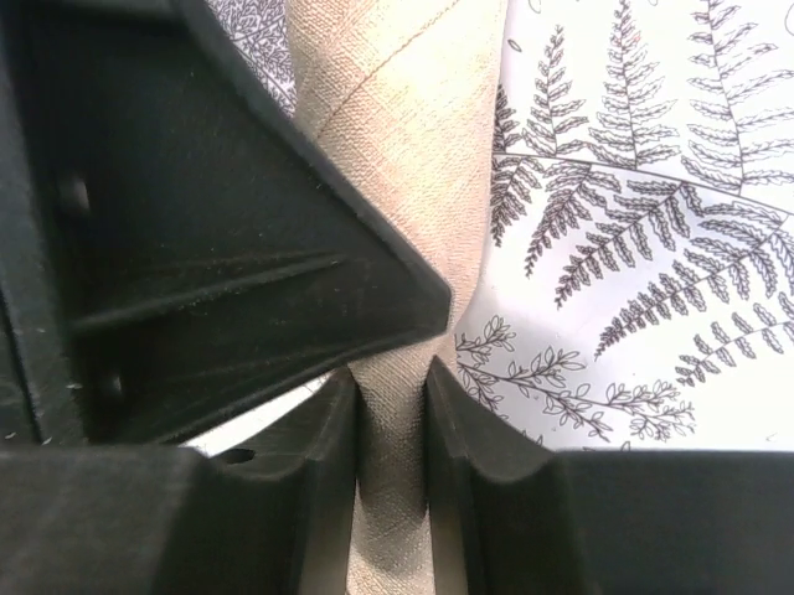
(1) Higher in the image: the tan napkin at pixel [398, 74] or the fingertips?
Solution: the tan napkin at pixel [398, 74]
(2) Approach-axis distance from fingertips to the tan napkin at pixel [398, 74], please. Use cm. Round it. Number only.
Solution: 3
